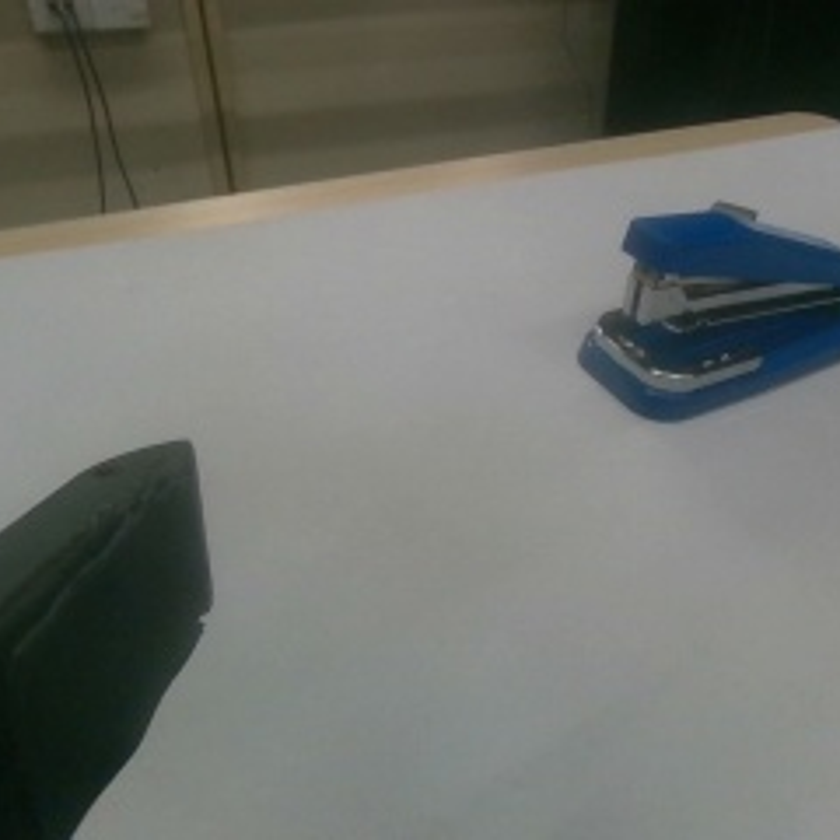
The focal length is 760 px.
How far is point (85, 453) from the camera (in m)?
0.25
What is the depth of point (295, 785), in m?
0.17
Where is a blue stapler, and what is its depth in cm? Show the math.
Pixel: (747, 309)
Edge pixels: (688, 215), (755, 395)
Size in the image = √((755 - 688)² + (395 - 215)²) = 192 px
Physical size ≈ 7.2 cm
Depth = focal length · physical size / size in the image = 760 · 7.2 / 192 = 28.5 cm
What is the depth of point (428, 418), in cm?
27.1
